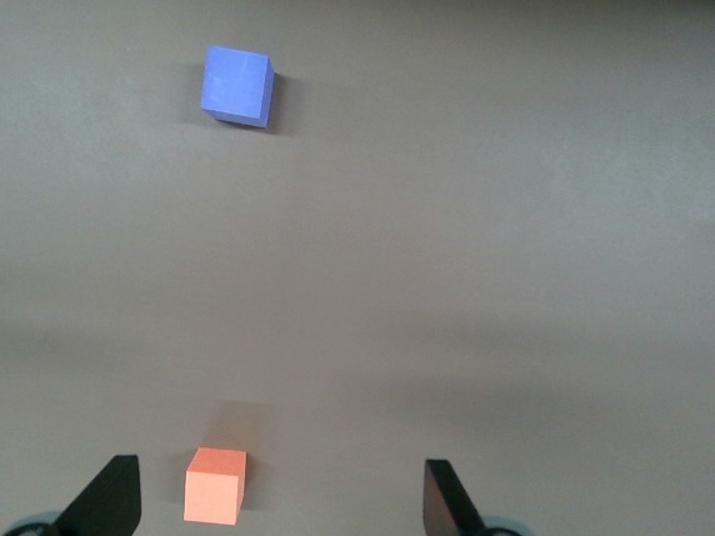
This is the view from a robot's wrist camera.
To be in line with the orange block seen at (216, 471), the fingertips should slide 10.3 cm to the left.
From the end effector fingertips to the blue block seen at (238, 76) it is 41.2 cm.
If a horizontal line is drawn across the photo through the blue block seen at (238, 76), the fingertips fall below it.
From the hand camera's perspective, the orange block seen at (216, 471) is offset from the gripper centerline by 19.3 cm down.
